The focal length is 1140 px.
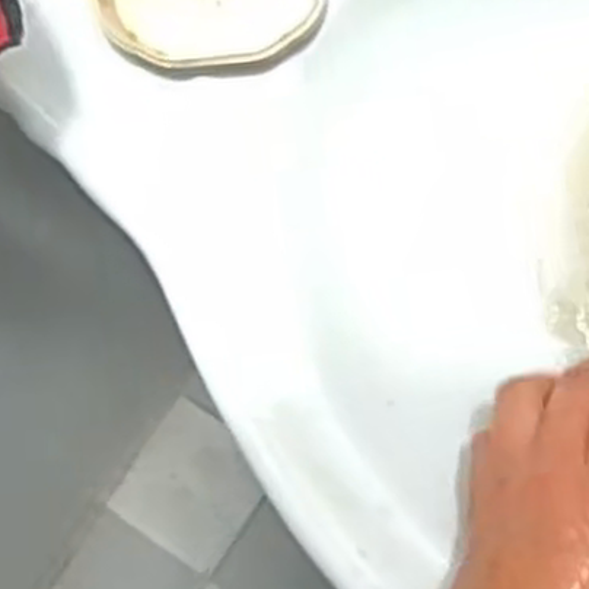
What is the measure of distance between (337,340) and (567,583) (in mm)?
139

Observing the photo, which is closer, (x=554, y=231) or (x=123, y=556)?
(x=554, y=231)

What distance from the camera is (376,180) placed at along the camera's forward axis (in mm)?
481

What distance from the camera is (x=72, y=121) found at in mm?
471

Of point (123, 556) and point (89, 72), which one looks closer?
point (89, 72)

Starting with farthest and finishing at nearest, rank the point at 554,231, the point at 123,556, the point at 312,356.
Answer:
the point at 123,556, the point at 554,231, the point at 312,356

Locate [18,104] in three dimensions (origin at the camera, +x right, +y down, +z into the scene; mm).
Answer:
(-113, -78, 472)

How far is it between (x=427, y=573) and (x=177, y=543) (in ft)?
2.91

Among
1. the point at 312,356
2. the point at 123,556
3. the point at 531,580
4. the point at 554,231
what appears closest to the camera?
the point at 531,580

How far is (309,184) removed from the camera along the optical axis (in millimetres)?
465

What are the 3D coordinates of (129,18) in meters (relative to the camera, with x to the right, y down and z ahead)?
(-0.065, -0.109, 0.448)

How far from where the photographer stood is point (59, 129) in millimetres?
474

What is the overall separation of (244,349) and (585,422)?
13.8 cm

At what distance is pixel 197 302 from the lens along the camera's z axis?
0.47m

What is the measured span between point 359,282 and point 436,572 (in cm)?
12.1

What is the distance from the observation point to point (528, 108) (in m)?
0.50

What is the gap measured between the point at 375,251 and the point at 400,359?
4.7 cm

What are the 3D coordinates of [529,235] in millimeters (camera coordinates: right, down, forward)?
(108, -27, 513)

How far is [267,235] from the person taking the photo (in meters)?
0.46

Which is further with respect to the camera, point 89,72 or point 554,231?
point 554,231

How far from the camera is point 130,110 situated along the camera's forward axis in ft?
1.53

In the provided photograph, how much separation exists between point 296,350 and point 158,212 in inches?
3.14

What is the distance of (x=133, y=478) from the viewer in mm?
1289
